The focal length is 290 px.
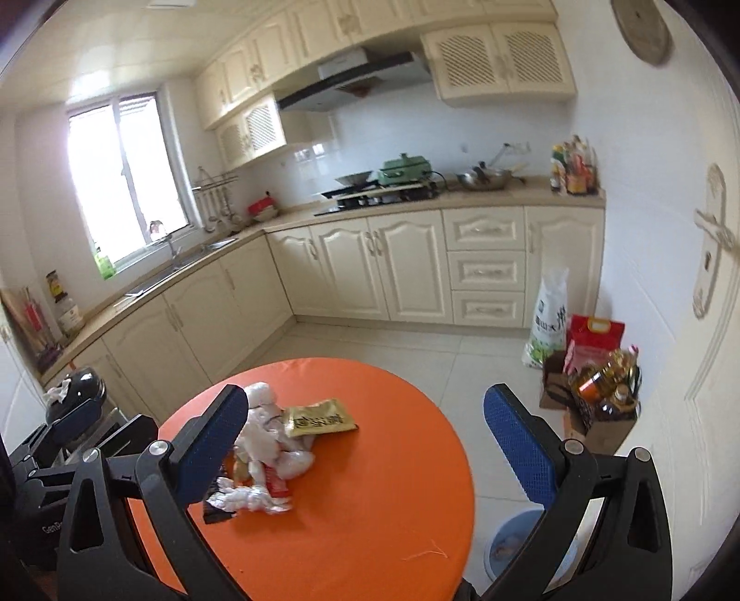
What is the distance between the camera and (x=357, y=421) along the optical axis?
416 millimetres

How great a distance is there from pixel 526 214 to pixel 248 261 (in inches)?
68.04

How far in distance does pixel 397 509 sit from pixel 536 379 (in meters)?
1.26

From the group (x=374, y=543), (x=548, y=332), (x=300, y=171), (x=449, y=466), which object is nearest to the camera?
(x=374, y=543)

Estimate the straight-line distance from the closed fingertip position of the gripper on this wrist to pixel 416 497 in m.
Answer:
0.26

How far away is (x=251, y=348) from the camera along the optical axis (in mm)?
1900

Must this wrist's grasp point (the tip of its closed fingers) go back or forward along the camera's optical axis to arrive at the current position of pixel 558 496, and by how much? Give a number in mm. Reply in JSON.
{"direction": "back", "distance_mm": 82}

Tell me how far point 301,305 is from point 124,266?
57.14 inches

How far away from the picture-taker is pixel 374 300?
1.84 m

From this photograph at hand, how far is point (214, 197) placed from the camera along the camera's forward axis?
2.14 meters

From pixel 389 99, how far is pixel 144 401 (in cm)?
245.7

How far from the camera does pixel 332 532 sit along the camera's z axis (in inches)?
10.20

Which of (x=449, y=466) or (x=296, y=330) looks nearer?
(x=449, y=466)

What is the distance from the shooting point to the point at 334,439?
39.2 cm

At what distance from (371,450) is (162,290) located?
1493 millimetres

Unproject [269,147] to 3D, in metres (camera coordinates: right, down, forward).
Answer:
(-0.728, -1.221, 1.895)

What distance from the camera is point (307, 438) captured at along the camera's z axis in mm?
380

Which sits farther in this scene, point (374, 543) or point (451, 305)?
point (451, 305)

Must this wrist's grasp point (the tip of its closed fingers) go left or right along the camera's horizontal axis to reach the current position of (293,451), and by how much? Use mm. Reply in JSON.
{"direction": "left", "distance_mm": 99}

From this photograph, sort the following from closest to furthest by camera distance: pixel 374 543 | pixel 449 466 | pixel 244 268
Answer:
pixel 374 543
pixel 449 466
pixel 244 268

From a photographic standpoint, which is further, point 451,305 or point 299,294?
point 299,294

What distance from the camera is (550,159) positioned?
4.455ft

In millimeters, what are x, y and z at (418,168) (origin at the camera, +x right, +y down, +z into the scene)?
(310, -753, 1443)

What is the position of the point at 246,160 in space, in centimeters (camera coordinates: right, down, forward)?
(-98.3, -121.8, 205.0)

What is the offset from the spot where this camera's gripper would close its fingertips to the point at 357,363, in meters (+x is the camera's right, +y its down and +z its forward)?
(-0.011, 0.077, 0.413)

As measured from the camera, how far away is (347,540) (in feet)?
0.81

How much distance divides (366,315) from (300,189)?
1283 millimetres
